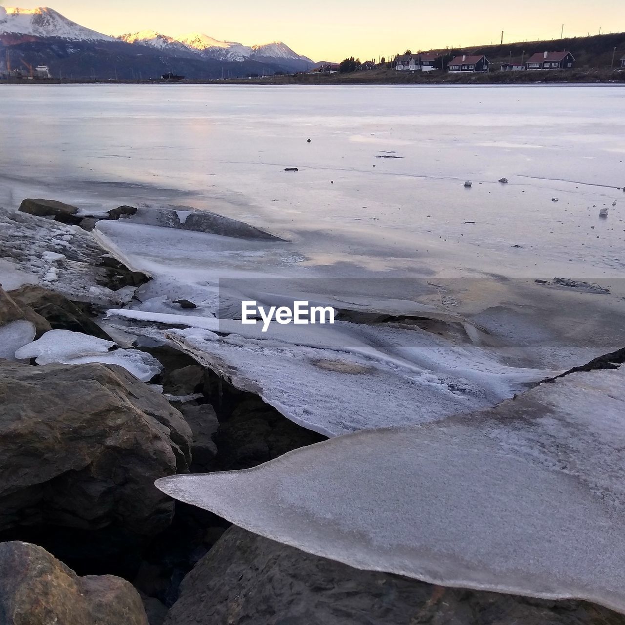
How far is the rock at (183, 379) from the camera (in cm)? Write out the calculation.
Endpoints: (163, 384), (204, 376)
Physical size ≈ 23.3 cm
Apparent size = √((204 − 163)² + (384 − 376)²) = 42 px
Focal length ≈ 600 px
Depth = focal length × physical size / apparent size = 600 × 23.3 / 42 = 332.9 cm
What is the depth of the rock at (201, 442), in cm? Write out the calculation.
Endpoints: (192, 404), (206, 470)
Physical size ≈ 32.7 cm
Apparent size = √((206 − 192)² + (470 − 404)²) = 67 px
Depth = focal length × physical size / apparent size = 600 × 32.7 / 67 = 292.8 cm
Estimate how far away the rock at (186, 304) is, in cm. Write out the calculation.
Endpoints: (172, 300), (196, 307)
Physical size ≈ 19.3 cm
Apparent size = √((196 − 172)² + (307 − 300)²) = 25 px
Depth = focal length × physical size / apparent size = 600 × 19.3 / 25 = 463.2 cm
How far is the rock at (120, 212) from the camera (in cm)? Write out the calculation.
Endpoints: (108, 215), (137, 208)
Physical size ≈ 36.3 cm
Apparent size = √((137 − 108)² + (215 − 208)²) = 30 px
Depth = focal length × physical size / apparent size = 600 × 36.3 / 30 = 726.0 cm
